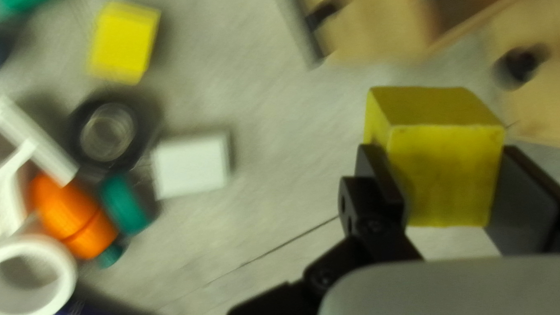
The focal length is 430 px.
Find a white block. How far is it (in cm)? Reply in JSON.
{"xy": [191, 166], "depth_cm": 32.8}
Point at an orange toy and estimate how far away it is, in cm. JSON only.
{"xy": [71, 216], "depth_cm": 30.5}
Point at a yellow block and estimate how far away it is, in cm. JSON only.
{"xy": [446, 171], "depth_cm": 14.7}
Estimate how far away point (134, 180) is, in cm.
34.3
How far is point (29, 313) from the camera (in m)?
0.30
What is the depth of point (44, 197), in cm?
30.3
